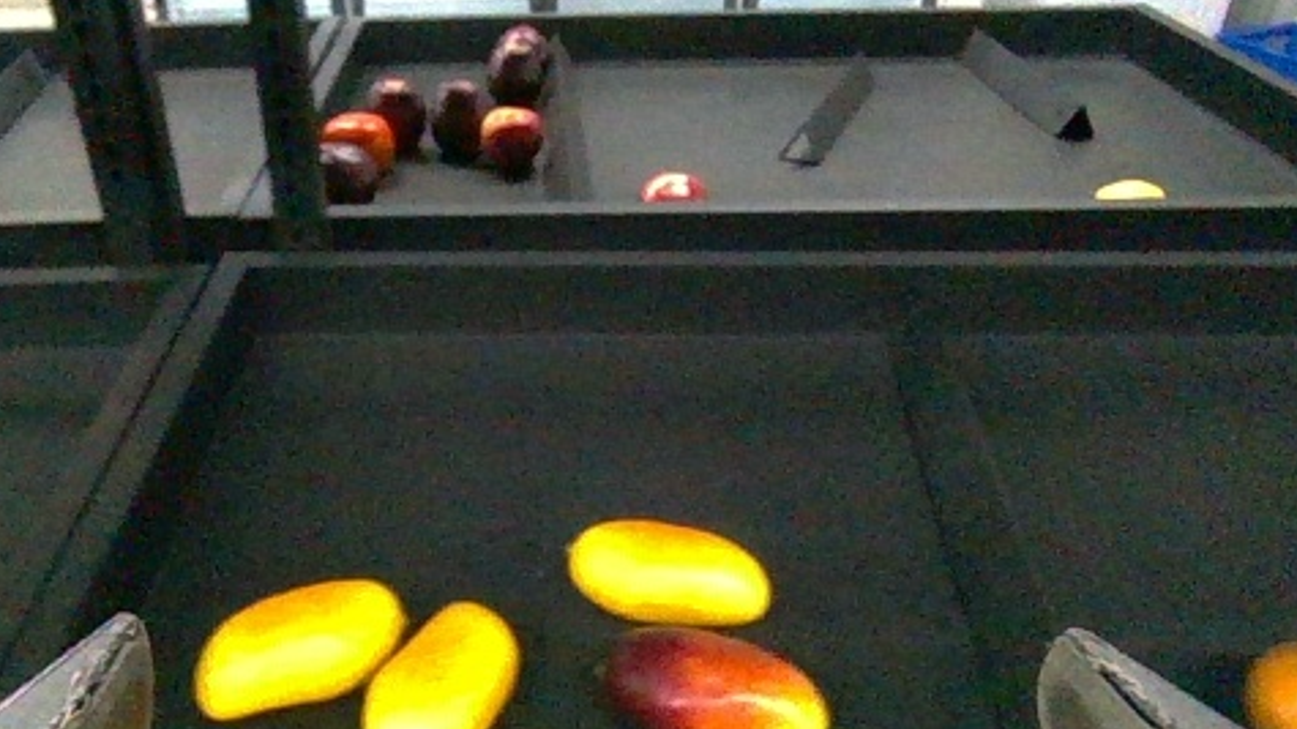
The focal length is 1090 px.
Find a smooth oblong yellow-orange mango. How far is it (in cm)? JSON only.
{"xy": [653, 572], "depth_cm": 63.9}
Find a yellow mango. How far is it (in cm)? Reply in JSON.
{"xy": [301, 645], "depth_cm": 59.3}
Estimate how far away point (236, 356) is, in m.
0.882
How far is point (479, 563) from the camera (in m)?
0.704
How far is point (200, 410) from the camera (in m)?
0.803
